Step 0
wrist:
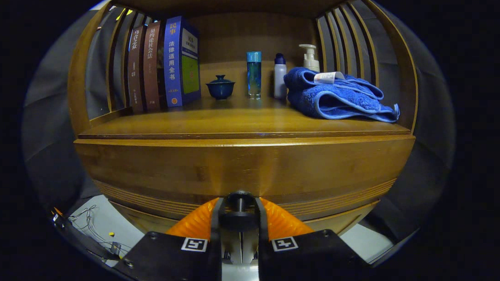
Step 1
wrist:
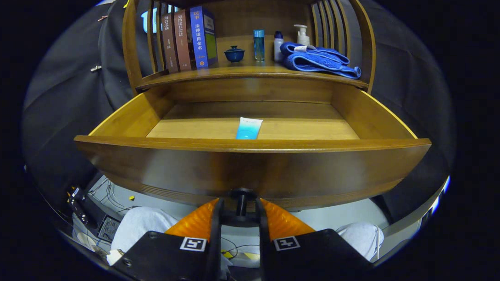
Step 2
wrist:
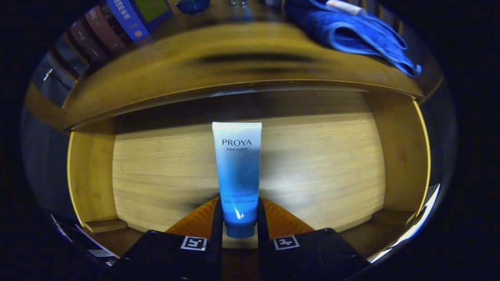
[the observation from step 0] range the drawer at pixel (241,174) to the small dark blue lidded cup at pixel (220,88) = 26.5 centimetres
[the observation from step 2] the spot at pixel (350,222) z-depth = 15.2 centimetres
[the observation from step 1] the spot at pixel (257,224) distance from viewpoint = 10.4 centimetres
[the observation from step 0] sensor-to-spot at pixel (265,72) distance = 41.7 centimetres
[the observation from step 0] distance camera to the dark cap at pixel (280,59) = 32.3 centimetres
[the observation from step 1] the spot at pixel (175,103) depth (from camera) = 41.1 centimetres
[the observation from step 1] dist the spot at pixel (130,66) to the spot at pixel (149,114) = 14.7 centimetres
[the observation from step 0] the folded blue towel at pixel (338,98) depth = 14.5 centimetres
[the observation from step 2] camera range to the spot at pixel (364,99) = 17.3 centimetres
